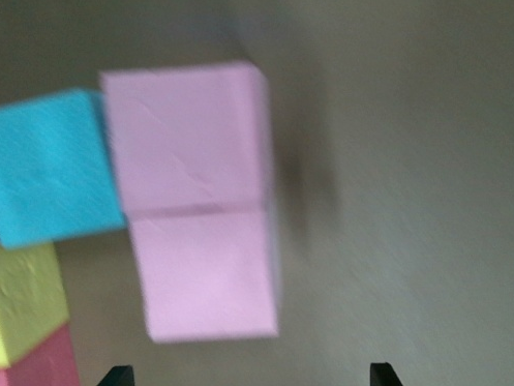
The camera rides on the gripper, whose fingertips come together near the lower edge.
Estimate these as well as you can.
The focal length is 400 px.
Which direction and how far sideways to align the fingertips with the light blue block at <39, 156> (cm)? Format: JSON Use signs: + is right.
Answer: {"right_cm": -9.2}
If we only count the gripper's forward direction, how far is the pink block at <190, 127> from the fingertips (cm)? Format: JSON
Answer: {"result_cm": 1.5}
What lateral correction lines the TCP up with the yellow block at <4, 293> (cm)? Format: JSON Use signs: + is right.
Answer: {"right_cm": -12.6}
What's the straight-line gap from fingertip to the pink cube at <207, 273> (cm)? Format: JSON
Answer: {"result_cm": 4.6}
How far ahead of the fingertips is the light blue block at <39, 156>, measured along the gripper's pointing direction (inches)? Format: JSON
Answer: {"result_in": 0.7}
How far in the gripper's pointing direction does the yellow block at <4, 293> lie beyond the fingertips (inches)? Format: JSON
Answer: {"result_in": 1.5}
